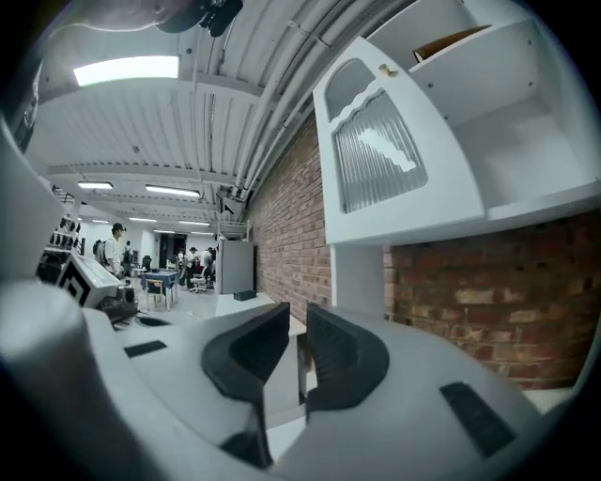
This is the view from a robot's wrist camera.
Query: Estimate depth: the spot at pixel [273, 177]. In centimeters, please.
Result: Close to 181.2 cm.
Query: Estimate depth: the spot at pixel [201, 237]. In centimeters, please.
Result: Close to 416.7 cm.
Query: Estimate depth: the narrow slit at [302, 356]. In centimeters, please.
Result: Close to 92.6 cm.
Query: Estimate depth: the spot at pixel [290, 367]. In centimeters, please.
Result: Close to 78.5 cm.
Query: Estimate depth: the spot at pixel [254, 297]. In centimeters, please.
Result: Close to 158.5 cm.
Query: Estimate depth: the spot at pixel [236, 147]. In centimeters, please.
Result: Close to 191.9 cm.
